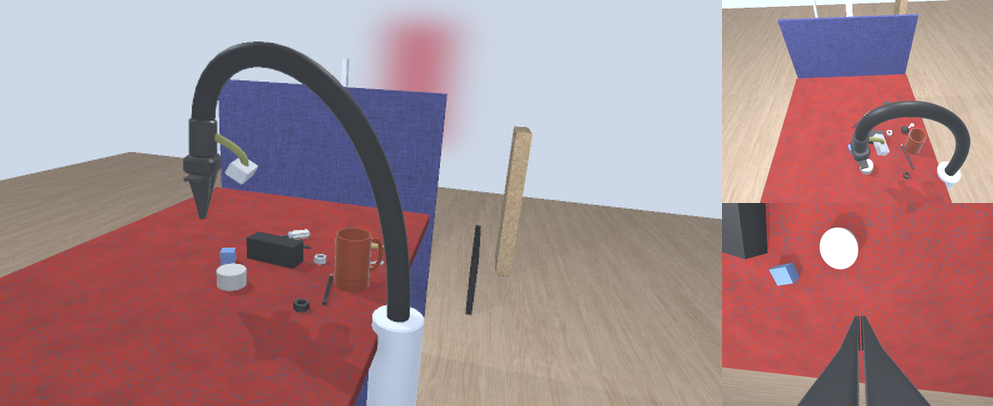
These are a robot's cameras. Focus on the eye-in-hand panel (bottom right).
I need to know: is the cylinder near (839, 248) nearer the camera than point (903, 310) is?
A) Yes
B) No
A
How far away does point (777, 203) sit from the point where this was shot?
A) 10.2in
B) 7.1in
B
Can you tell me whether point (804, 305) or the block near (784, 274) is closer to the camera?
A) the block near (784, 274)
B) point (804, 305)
A
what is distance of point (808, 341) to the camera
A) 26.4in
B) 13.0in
B
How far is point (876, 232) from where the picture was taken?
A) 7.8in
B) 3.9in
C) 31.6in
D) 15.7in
A
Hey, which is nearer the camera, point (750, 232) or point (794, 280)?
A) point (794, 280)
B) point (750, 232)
B
